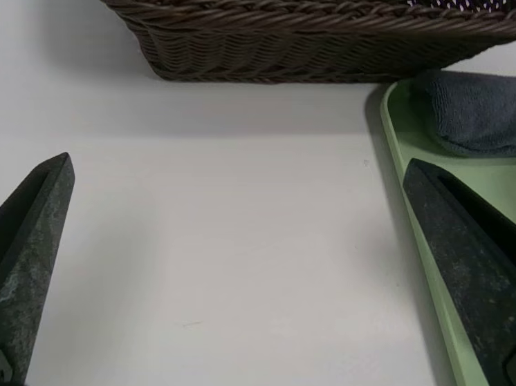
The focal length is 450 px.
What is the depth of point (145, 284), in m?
0.265
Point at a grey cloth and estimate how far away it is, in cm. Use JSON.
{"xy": [499, 117], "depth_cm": 29.7}
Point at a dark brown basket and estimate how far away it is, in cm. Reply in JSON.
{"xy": [247, 6], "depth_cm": 24.3}
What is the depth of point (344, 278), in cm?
27.9
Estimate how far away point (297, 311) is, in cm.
26.7
